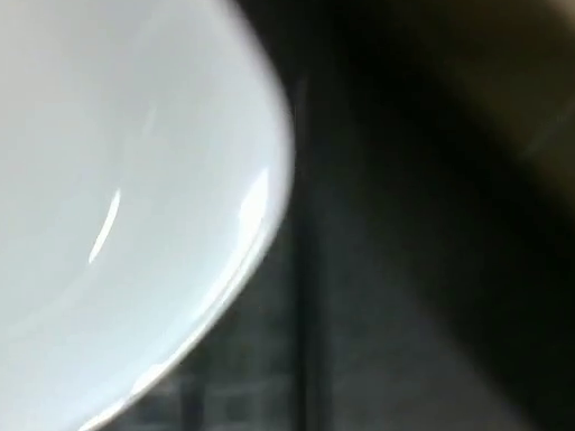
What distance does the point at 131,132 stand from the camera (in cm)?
24.7

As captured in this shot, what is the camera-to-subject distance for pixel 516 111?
0.949ft

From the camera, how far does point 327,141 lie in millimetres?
271

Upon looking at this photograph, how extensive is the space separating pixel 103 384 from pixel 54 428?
1.5cm

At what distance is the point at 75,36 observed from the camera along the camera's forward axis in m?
0.25

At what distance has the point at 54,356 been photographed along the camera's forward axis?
0.23 m

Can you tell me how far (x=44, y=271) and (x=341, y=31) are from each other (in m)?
0.10

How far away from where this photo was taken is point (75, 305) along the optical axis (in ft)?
0.78

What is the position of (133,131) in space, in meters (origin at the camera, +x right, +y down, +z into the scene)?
(-0.037, -0.021, 0.247)

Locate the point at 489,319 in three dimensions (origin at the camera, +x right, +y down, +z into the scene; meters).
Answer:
(0.053, 0.028, 0.274)

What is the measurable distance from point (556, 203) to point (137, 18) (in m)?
0.12

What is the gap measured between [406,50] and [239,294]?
83 millimetres

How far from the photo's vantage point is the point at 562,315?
280mm

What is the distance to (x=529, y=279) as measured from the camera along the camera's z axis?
280 millimetres

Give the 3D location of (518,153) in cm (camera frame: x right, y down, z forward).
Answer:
(6.2, -1.6, 28.7)

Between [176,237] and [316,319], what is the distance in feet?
0.14

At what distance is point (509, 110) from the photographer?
0.29 metres

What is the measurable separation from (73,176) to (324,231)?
0.07 metres
